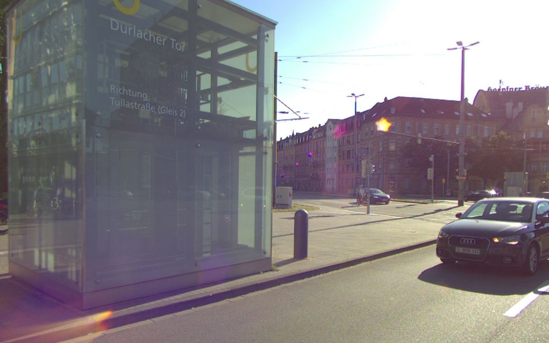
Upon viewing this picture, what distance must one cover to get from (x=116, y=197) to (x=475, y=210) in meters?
7.68

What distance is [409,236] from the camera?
12.3 m

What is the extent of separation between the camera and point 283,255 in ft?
27.8

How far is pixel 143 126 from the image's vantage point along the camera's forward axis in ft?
16.6

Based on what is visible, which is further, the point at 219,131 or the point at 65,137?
the point at 219,131

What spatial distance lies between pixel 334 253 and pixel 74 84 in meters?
6.26

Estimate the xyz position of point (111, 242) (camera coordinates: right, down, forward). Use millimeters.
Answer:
(-1972, 830, 4694)

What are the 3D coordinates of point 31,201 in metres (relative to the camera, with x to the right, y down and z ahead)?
(-3.55, 0.42, 5.61)

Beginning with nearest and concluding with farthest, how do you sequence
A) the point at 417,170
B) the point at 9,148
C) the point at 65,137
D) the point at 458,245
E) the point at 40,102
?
the point at 65,137 → the point at 40,102 → the point at 9,148 → the point at 458,245 → the point at 417,170

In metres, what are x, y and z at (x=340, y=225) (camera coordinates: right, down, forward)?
(2.70, 2.14, 16.55)

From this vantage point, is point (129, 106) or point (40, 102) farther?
point (40, 102)

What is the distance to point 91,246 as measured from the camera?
451 centimetres

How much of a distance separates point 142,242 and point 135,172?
2.85 ft

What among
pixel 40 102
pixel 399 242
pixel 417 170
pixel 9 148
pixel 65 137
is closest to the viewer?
pixel 65 137

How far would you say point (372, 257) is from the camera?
8841 millimetres

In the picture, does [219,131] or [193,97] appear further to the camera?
[219,131]

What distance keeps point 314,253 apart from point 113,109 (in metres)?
5.45

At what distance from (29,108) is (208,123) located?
8.45ft

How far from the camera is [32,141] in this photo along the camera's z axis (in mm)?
5606

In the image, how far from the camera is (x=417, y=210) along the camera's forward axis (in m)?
28.3

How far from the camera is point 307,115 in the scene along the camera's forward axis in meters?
8.14

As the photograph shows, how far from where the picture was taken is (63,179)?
4.84 metres

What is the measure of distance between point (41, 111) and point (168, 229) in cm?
233
